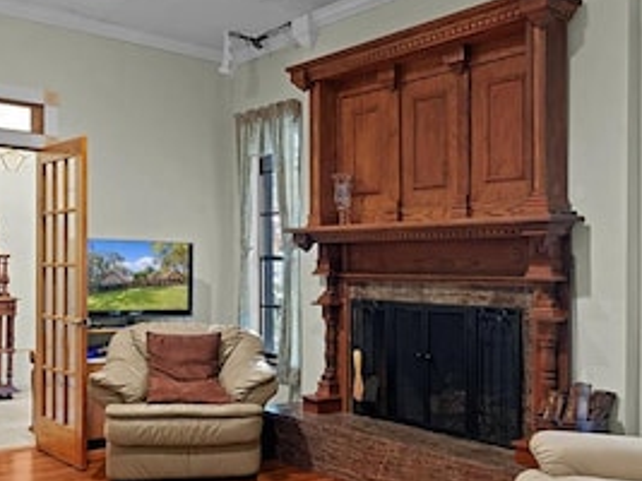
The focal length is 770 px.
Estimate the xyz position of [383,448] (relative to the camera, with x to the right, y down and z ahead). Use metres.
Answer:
(0.36, 1.20, 4.33)

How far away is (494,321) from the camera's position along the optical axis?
14.2 feet

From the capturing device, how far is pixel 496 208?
4.27 m

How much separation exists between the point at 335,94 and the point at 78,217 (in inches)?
75.4

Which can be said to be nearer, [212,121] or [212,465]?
[212,465]

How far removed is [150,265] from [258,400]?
1.96 m

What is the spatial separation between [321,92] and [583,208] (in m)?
2.10

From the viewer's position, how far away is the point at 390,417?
4887mm

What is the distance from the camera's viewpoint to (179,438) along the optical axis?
458 cm

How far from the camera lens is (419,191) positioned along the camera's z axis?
476cm

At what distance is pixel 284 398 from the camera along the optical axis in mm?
5934

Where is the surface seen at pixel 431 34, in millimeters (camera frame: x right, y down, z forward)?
(648, -1184, 4500)

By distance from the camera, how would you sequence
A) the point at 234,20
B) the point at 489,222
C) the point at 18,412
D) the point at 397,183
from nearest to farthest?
the point at 489,222 → the point at 397,183 → the point at 234,20 → the point at 18,412

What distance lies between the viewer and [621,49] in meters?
3.91

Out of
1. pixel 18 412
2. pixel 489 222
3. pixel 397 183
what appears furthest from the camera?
pixel 18 412

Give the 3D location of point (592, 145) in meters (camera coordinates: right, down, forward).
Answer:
(1.43, -0.49, 4.01)

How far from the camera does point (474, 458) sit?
3953 mm

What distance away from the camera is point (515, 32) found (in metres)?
4.21

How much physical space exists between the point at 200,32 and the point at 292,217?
1695mm

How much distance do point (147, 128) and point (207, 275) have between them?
1332mm

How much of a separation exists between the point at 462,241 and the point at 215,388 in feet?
6.13

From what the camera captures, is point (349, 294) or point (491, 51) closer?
point (491, 51)

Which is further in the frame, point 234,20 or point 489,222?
point 234,20
